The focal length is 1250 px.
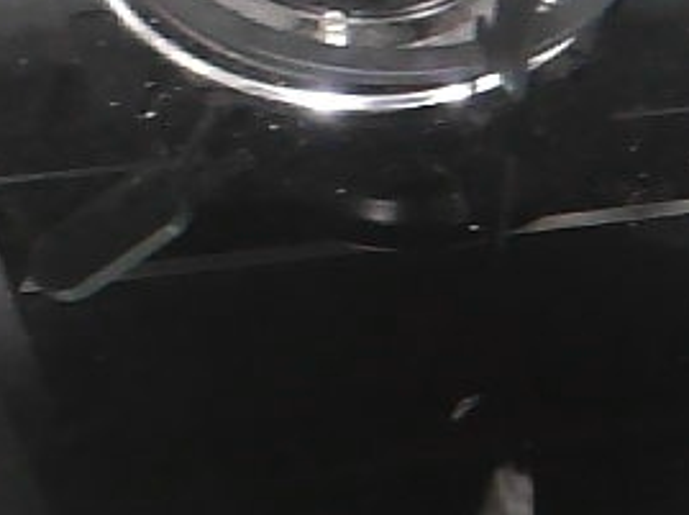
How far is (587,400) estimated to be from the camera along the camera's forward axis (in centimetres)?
32.2

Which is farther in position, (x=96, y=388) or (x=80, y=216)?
(x=80, y=216)

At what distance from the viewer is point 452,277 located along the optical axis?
0.348 metres

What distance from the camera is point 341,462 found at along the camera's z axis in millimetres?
312

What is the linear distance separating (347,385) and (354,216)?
5.7 centimetres

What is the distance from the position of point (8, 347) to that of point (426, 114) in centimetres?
13.9

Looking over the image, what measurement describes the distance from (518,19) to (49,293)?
0.155m

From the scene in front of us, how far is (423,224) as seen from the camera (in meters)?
0.360

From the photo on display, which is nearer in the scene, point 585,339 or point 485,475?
point 485,475

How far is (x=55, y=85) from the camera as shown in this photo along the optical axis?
1.299 feet

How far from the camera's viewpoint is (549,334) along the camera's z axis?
1.101ft

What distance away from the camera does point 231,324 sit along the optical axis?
1.113 feet

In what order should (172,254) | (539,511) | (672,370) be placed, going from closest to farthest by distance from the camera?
1. (539,511)
2. (672,370)
3. (172,254)

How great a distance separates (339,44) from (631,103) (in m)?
0.092

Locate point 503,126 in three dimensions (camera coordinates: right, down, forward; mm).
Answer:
(48, -40, 384)

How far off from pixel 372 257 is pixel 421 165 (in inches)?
1.49

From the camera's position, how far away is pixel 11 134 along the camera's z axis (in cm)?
38.3

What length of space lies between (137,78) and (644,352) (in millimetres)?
176

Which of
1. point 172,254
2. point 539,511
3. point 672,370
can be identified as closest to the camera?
point 539,511

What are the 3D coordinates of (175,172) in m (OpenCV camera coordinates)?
(-0.048, -0.024, 0.373)

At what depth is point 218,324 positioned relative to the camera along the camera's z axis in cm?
33.9

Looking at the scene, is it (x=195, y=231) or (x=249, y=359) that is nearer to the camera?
(x=249, y=359)

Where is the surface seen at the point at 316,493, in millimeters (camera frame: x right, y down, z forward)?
(-7, 58, 307)
